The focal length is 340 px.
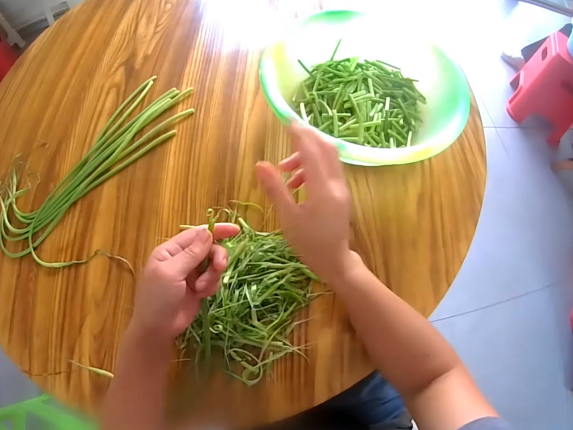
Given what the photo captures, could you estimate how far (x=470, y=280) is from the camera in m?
1.139

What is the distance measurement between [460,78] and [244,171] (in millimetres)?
341

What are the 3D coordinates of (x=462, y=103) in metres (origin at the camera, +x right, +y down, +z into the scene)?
(0.239, -0.152, 0.397)

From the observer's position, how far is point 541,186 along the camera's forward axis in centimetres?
123.7

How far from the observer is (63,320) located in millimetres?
374

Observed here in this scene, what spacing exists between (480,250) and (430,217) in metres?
0.940

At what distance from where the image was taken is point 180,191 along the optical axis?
0.449 m

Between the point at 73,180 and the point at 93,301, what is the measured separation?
196 mm

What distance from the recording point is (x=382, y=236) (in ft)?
1.404

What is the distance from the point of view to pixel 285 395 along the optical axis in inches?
13.88

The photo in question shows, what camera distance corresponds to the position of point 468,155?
1.554 feet

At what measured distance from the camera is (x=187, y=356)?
369mm

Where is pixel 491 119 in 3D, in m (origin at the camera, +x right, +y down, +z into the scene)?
(0.982, -0.454, 1.356)

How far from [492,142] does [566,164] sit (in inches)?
18.45

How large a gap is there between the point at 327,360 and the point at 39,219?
1.525 ft

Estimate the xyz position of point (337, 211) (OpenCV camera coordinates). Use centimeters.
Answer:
(4.5, -0.3, 29.6)

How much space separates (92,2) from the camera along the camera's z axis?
0.628m

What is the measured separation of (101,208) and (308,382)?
36.8 cm
